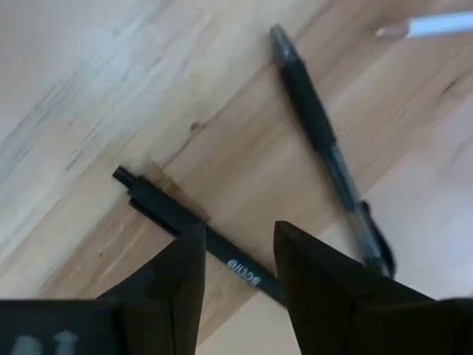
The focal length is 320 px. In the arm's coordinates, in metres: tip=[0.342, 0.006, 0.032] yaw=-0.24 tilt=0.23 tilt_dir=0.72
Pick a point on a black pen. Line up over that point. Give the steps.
Black pen: pixel (165, 205)
Spot straight below the gripper: (219, 208)
Error right in the picture: about -0.024 m
Error up in the picture: about 0.003 m
Picture right, in the arm's axes = (cos(yaw), sin(yaw)) = (cos(-0.24), sin(-0.24)) = (0.971, -0.238)
Picture up, in the arm's axes = (-sin(yaw), cos(yaw)) = (0.238, 0.971)
Move = error right * picture right + error up * picture up = -0.024 * (0.971, -0.238) + 0.003 * (0.238, 0.971) = (-0.023, 0.009) m
Goal = tip + move = (0.342, 0.006) + (-0.023, 0.009) = (0.319, 0.015) m
Distance to move = sqrt((-0.023)^2 + 0.009^2) = 0.025 m
Lined up to begin with (within 0.02 m)? 0.025 >= 0.02, so no
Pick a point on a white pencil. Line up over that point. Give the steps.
White pencil: pixel (452, 24)
Spot straight below the gripper: (219, 208)
Error right in the picture: about 0.101 m
Error up in the picture: about 0.080 m
Picture right, in the arm's axes = (cos(yaw), sin(yaw)) = (cos(-0.24), sin(-0.24)) = (0.971, -0.238)
Picture up, in the arm's axes = (-sin(yaw), cos(yaw)) = (0.238, 0.971)
Move = error right * picture right + error up * picture up = 0.101 * (0.971, -0.238) + 0.080 * (0.238, 0.971) = (0.117, 0.054) m
Goal = tip + move = (0.342, 0.006) + (0.117, 0.054) = (0.459, 0.060) m
Distance to move = sqrt(0.117^2 + 0.054^2) = 0.129 m
Lined up to begin with (within 0.02 m)? 0.129 >= 0.02, so no
